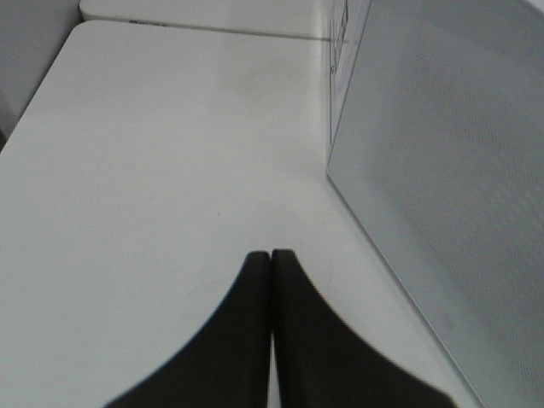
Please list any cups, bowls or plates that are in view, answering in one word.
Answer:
None
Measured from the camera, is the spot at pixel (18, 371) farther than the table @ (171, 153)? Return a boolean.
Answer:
False
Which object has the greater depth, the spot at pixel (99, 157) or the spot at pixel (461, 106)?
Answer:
spot at pixel (99, 157)
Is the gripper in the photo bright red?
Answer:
No, the gripper is not bright red.
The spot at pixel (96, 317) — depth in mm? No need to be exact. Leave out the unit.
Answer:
356
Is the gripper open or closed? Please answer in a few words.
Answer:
The gripper is closed.
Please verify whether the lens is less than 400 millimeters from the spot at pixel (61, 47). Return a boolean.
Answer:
False
